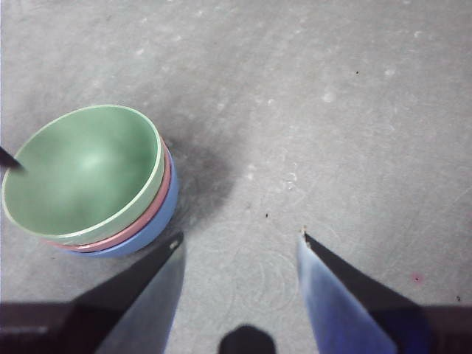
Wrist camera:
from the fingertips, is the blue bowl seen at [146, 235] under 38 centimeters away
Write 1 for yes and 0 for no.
1

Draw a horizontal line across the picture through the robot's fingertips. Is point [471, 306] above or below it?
below

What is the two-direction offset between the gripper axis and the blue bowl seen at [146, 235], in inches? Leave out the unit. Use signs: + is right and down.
[-4, 4]

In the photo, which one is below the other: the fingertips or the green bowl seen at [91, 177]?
the fingertips

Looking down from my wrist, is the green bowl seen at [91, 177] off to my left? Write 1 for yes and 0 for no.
1

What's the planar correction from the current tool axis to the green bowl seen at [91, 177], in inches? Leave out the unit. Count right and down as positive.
[-7, 3]

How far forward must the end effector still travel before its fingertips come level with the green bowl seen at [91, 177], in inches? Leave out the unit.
10

